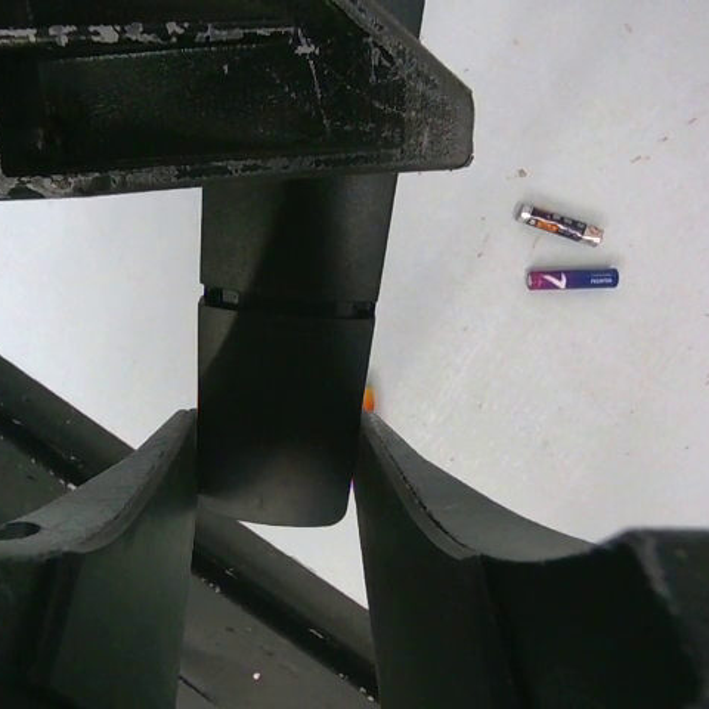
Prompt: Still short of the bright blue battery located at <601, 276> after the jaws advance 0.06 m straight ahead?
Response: Yes.

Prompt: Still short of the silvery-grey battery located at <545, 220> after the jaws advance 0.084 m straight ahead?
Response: Yes.

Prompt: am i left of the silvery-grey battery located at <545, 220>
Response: Yes.

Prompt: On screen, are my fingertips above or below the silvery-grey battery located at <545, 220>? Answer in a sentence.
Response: The fingertips appear below the silvery-grey battery located at <545, 220> in the image.

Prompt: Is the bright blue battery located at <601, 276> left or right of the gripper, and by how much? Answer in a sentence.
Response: The left-right offset of the bright blue battery located at <601, 276> with respect to the end effector is 167 mm to the right.

